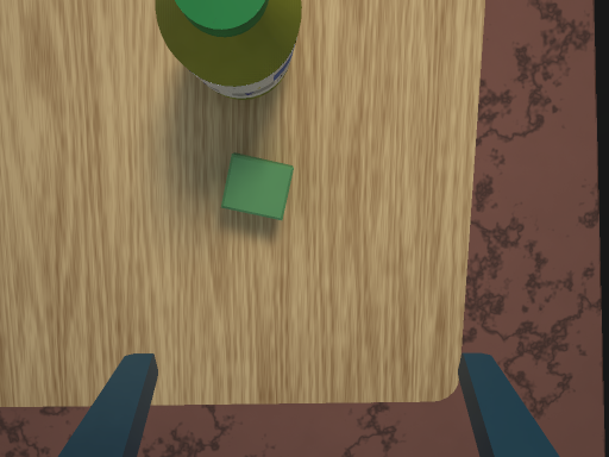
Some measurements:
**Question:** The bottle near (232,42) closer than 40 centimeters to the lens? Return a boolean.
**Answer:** True

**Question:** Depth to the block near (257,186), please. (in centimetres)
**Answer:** 28.0 centimeters.

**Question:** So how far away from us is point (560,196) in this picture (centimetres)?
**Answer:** 32.0 centimeters.

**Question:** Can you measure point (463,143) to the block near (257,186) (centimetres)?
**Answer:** 12.1 centimeters.

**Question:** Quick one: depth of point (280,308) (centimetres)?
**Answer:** 31.9 centimeters.

